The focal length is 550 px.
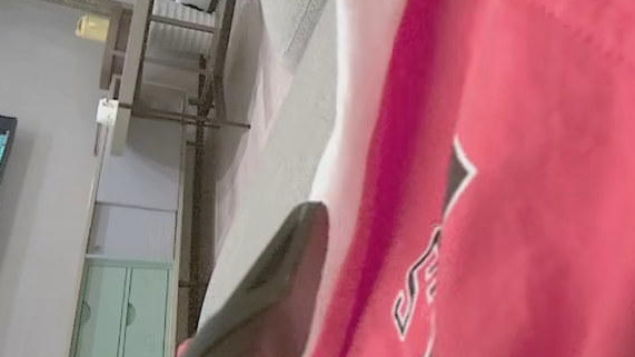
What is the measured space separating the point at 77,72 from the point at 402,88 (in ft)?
11.15

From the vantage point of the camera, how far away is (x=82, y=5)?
3.31m

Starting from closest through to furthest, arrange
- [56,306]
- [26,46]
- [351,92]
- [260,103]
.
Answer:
[351,92] → [260,103] → [56,306] → [26,46]

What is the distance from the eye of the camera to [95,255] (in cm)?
230.8

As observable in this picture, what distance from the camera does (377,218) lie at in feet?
0.45

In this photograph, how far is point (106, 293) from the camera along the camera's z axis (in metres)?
2.23

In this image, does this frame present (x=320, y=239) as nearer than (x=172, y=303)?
Yes

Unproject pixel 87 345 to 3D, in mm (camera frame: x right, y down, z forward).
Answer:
(-786, 583, 2101)

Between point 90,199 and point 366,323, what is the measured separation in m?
2.47

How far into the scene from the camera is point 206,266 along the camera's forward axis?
263.5 centimetres

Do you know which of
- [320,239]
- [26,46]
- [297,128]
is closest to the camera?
[320,239]

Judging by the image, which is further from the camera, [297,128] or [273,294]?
[297,128]

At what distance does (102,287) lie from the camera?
2.24 meters

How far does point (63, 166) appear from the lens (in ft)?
9.39

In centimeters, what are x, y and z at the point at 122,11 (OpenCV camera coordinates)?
(-100.8, -88.6, 314.3)

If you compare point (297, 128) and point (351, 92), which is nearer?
point (351, 92)

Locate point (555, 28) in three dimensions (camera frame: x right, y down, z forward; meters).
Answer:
(0.038, -0.025, 0.084)

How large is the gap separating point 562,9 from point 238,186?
2195mm

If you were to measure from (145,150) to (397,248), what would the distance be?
104.56 inches

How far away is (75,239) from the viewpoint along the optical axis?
104.53 inches

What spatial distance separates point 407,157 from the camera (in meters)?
0.13

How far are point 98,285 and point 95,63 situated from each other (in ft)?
5.06
